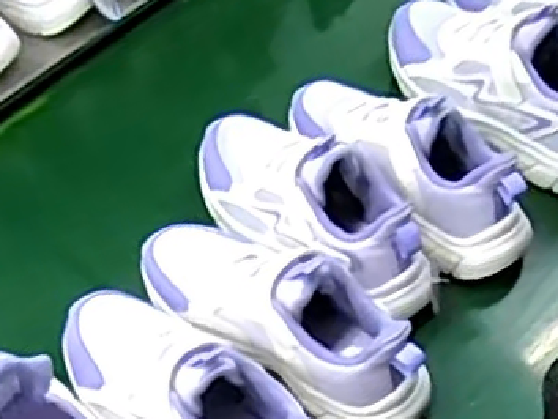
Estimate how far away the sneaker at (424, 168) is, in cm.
78.0
